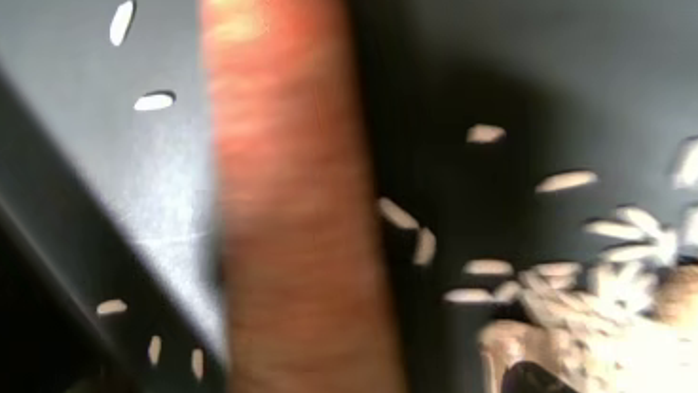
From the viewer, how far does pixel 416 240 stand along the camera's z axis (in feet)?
0.327

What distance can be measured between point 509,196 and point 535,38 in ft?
0.077

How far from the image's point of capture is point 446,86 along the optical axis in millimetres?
91

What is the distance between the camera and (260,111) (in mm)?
81

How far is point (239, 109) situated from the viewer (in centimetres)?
8.2

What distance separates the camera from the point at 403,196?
9.8 cm

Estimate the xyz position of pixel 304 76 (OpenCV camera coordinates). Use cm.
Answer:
(-0.6, -1.6, 8.1)

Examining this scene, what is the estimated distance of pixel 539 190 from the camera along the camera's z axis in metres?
0.094

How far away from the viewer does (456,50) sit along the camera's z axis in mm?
89

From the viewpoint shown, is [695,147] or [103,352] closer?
[695,147]

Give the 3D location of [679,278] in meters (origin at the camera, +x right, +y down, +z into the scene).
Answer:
(0.049, 0.012, 0.094)

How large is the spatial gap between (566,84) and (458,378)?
5.1 centimetres

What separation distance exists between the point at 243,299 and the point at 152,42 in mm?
44

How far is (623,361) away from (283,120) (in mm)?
64

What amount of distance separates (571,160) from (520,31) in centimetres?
2.0

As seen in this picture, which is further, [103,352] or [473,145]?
[103,352]

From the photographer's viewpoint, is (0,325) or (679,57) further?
(0,325)

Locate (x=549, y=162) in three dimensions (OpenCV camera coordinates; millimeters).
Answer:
(29, -5, 92)

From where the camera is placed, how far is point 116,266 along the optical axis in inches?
4.40

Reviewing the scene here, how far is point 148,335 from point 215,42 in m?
0.061

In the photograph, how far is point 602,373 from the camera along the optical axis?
99mm
